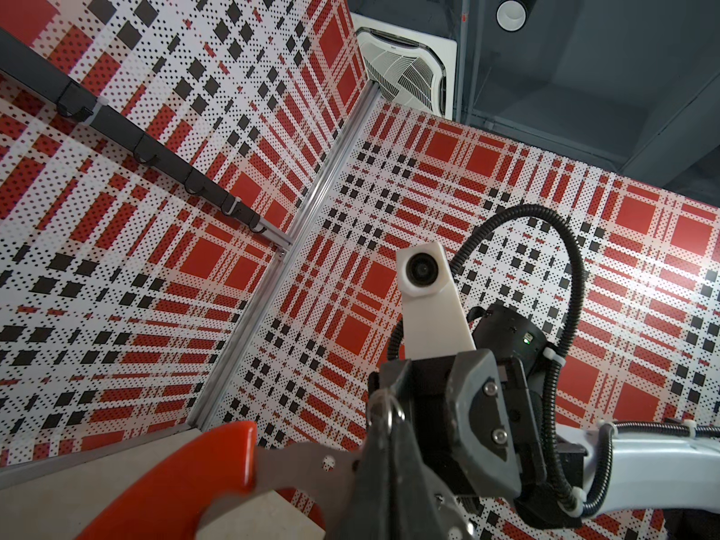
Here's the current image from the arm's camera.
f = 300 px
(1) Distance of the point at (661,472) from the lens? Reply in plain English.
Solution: Its depth is about 25.6 centimeters.
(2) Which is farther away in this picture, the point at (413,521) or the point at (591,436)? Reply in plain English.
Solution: That's the point at (591,436).
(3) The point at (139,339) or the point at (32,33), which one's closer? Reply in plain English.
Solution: Closer: the point at (32,33)
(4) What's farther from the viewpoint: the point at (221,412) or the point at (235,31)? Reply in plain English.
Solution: I think the point at (221,412).
